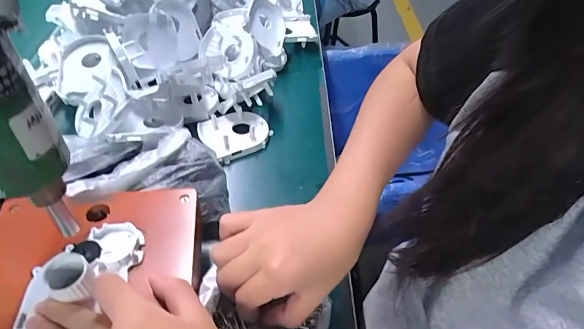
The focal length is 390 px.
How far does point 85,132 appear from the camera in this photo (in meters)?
0.42

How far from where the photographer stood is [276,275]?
25.9 centimetres

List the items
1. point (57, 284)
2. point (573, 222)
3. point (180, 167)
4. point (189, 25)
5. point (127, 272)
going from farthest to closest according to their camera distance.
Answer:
1. point (189, 25)
2. point (180, 167)
3. point (127, 272)
4. point (57, 284)
5. point (573, 222)

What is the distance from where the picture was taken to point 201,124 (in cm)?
46.9

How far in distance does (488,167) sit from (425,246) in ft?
0.22

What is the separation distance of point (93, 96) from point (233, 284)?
0.28m

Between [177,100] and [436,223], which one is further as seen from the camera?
[177,100]

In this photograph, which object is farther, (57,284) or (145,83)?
(145,83)

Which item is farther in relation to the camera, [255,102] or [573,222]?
[255,102]

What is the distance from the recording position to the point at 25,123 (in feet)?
0.58

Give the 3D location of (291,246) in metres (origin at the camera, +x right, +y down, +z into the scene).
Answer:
(0.000, 0.057, 0.268)

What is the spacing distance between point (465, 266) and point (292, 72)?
1.232 feet

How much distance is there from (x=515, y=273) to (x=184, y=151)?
0.31m

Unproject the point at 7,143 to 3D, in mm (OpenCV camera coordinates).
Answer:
(-129, -10, 176)

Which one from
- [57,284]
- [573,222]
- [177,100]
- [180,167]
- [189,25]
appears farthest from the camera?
[189,25]

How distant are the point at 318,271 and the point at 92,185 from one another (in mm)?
216

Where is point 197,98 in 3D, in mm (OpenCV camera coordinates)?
(-116, -81, 474)

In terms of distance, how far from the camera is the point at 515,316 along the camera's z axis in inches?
9.46

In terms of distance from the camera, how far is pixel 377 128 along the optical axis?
0.36 metres

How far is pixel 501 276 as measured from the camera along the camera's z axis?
10.05 inches

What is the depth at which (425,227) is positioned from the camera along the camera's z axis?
0.26 metres

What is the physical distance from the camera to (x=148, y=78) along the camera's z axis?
48.8cm

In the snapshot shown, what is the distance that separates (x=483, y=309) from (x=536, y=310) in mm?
39
